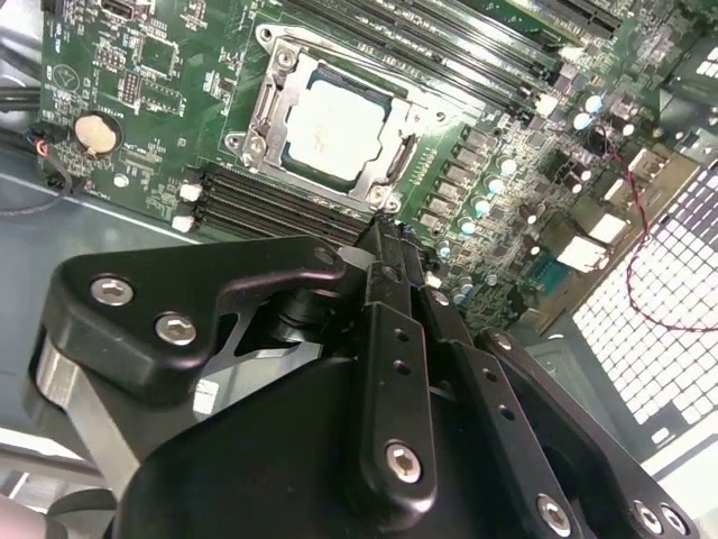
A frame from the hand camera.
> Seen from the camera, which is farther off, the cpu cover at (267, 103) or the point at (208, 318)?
cpu cover at (267, 103)
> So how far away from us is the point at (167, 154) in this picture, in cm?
23.9
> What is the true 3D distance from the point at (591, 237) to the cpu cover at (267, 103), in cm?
18.4
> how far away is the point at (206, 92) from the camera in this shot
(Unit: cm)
22.2
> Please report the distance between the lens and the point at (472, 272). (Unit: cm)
28.3
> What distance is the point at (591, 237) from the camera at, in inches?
9.4
